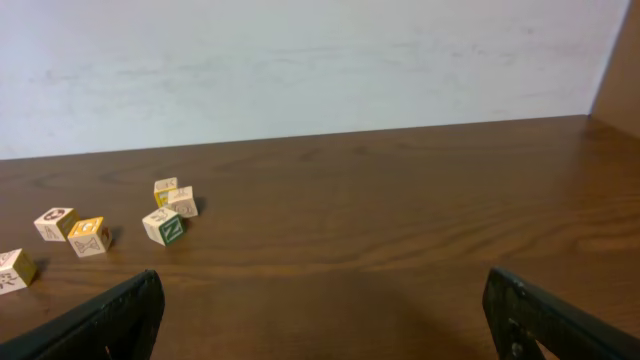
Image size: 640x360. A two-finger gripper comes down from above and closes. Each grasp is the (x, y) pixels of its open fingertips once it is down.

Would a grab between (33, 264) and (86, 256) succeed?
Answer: No

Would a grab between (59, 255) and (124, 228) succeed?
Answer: Yes

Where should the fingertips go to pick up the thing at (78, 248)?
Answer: [[69, 246], [118, 237]]

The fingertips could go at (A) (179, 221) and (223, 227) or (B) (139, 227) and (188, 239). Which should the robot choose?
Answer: B

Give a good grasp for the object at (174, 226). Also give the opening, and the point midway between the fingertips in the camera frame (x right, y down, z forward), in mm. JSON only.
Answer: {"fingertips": [[131, 236], [199, 228]], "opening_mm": 79, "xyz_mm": [-177, 63, 378]}

